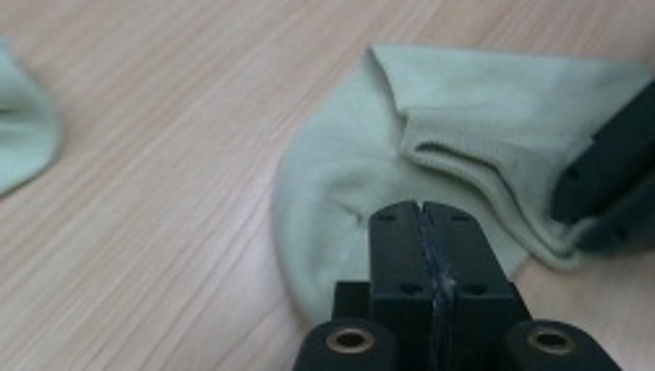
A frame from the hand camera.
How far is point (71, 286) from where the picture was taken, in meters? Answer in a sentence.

I'd say 0.146 m.

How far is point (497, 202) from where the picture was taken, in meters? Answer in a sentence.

I'd say 0.144 m.

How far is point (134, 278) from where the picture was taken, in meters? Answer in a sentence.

I'd say 0.147 m.

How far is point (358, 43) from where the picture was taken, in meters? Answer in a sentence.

I'd say 0.203 m.

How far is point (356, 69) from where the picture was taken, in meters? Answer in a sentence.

I'd say 0.194 m.

